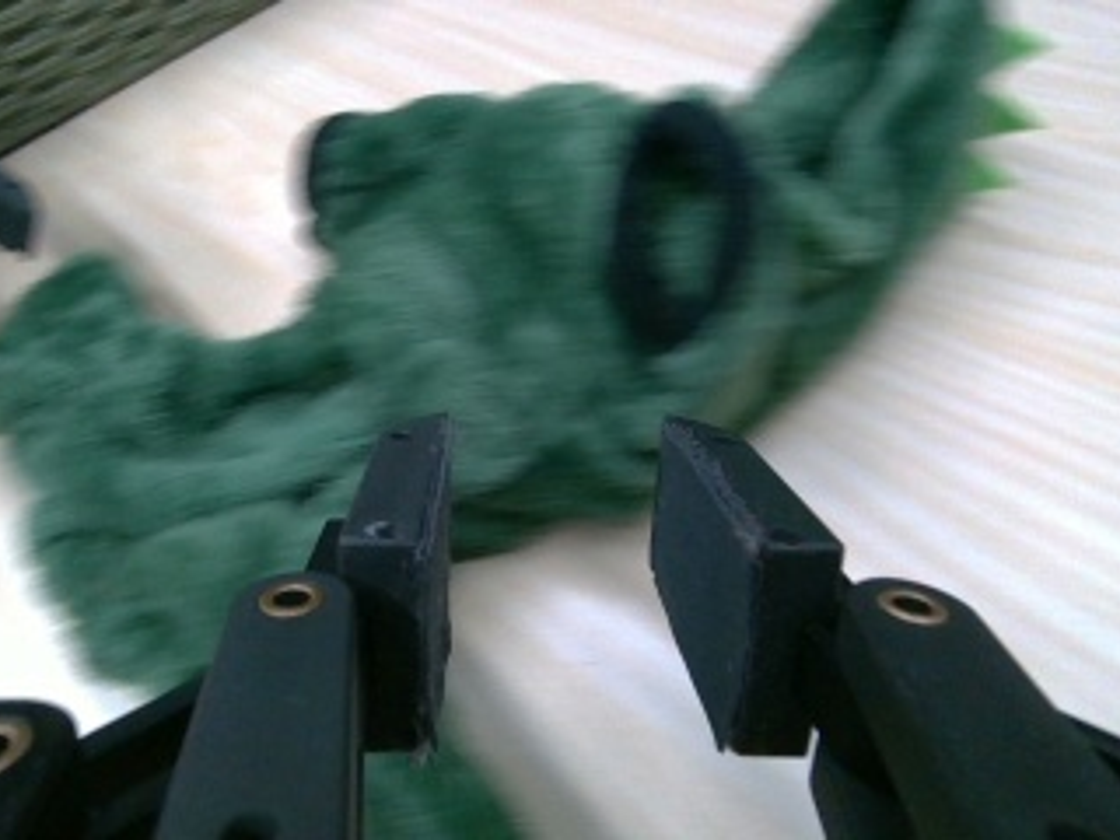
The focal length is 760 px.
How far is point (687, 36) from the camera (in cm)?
30.3
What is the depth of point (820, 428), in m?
0.190
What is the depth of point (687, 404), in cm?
16.4
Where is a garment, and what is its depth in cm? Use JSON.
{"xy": [439, 316], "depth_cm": 18.6}
